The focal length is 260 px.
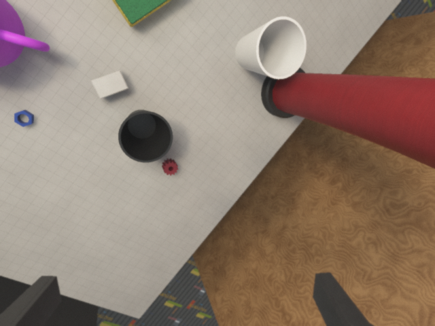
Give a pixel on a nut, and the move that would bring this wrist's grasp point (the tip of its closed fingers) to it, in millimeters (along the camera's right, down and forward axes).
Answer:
(21, 123), offset (-250, -97, 254)

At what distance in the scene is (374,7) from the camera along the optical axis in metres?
0.47

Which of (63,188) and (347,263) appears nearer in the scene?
(63,188)

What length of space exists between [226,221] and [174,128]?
1.999ft

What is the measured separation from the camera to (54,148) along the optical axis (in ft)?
1.24

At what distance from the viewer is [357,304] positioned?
1.682 feet

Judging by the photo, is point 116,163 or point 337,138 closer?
point 116,163

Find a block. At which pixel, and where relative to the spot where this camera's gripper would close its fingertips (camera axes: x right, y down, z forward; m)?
(109, 84), offset (-0.134, -0.150, 0.256)

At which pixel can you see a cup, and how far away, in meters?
(145,136), 0.412 meters

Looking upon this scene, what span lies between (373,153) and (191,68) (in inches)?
21.05

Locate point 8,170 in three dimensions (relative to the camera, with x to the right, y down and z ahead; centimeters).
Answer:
(-29.5, 1.0, 36.9)

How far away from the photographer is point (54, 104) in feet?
1.18

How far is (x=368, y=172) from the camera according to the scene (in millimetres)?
653

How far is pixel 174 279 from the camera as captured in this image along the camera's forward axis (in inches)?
51.28

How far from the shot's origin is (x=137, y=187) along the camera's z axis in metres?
0.44

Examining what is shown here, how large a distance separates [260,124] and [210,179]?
137mm

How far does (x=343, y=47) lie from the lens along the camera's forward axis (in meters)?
0.48

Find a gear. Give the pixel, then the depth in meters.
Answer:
(170, 168), 0.439 meters

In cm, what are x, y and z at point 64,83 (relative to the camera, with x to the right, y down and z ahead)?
(-20.9, -10.9, 35.7)

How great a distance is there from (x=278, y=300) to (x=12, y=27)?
0.71m

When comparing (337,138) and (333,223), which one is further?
(337,138)
